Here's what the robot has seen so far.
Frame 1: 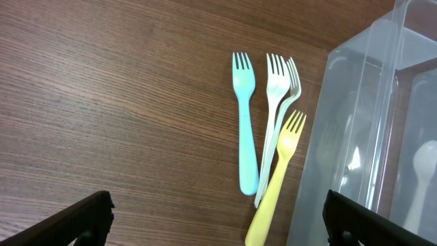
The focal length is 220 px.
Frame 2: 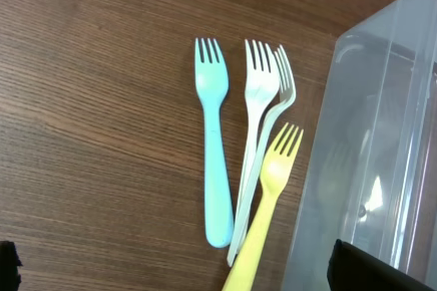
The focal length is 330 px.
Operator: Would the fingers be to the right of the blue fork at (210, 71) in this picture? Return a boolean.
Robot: false
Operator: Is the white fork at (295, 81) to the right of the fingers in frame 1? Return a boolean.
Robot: true
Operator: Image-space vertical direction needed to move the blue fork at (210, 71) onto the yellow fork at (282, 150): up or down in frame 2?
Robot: down
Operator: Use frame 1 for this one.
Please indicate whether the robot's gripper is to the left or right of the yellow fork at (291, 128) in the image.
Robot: left
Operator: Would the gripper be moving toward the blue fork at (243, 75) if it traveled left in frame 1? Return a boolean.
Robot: false
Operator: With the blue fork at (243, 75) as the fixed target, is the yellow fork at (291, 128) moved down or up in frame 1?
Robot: up
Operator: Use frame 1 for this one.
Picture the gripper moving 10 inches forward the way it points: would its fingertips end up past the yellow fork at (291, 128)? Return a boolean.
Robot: true
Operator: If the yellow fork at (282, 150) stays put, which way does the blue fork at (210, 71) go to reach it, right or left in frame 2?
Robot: right
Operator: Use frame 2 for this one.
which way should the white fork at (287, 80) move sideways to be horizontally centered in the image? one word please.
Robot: left
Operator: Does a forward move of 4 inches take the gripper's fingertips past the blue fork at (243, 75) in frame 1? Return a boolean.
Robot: false
